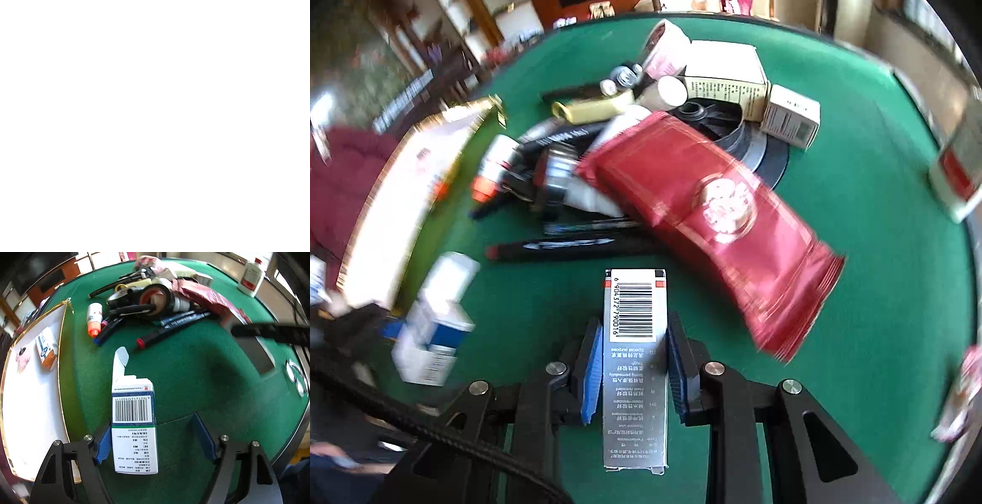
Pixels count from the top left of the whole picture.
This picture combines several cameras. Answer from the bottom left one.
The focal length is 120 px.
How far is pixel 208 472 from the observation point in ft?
0.337

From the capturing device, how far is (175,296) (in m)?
0.141

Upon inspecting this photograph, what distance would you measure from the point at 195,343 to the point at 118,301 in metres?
0.143

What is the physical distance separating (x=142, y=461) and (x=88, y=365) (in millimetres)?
138

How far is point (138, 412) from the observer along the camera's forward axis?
0.099m

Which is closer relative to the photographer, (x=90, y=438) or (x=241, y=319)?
(x=90, y=438)

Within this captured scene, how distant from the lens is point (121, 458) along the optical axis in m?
0.084

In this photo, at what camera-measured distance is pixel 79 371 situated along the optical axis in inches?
5.74

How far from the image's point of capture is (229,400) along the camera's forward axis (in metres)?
0.131

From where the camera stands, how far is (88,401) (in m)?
0.133

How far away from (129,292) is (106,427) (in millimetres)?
199

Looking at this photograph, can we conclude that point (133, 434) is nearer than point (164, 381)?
Yes

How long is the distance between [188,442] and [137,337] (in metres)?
0.151

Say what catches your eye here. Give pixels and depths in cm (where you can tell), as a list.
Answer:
- dropper bottle (94, 318): 15.0 cm
- white bottle (250, 277)
- green table (194, 372): 14.3 cm
- tape roll (155, 300): 14.9 cm

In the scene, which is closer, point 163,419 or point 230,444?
point 230,444

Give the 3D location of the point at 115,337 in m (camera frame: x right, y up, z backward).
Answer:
(-0.060, 0.069, -0.163)

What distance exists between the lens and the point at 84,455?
0.060 m

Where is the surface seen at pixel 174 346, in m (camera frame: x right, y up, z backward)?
(0.026, 0.050, -0.156)
